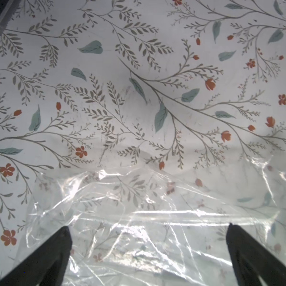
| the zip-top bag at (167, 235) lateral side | Right. |
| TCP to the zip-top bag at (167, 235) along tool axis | 0.078 meters. |
